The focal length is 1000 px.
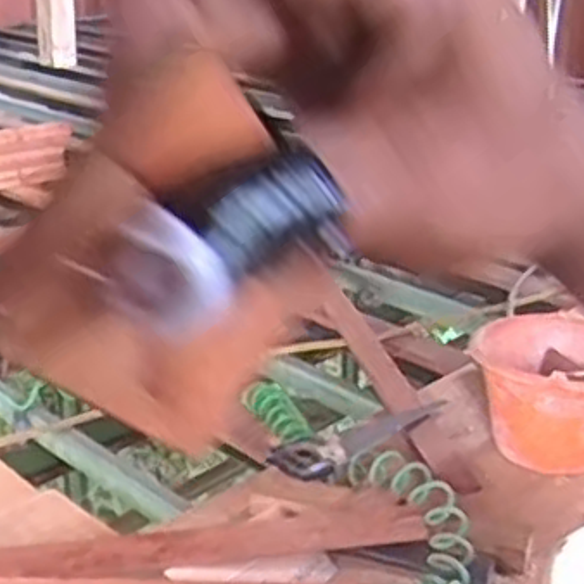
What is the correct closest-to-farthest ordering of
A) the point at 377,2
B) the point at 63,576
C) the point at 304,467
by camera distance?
the point at 377,2 → the point at 63,576 → the point at 304,467

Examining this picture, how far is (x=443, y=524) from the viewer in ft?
4.570

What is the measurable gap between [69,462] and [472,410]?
67.8 cm

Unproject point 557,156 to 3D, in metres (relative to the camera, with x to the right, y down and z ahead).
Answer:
(0.060, -0.031, 0.223)

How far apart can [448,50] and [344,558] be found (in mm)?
1305

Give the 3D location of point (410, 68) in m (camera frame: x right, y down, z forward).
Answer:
(0.023, -0.044, 0.195)

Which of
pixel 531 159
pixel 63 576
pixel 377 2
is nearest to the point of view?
pixel 377 2

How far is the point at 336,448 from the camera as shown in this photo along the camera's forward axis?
1557 mm

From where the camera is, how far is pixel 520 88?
0.680ft

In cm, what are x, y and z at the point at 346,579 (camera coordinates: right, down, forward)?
(7.6, 39.7, 140.3)

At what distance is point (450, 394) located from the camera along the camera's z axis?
5.806 ft

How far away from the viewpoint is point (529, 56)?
0.206 metres

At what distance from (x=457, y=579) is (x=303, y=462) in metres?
0.319

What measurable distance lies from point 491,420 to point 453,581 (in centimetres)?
42.1

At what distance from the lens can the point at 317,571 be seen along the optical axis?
1.408m

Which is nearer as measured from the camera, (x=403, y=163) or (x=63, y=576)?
(x=403, y=163)

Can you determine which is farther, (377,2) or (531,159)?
(531,159)

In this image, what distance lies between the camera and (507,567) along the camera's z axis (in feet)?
4.581

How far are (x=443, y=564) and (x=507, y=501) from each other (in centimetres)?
33.2

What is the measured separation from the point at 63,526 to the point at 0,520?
8.7 cm

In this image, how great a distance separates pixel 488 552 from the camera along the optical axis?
1.396m

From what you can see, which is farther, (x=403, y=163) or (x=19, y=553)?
(x=19, y=553)

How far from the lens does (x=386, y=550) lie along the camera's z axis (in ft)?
4.647
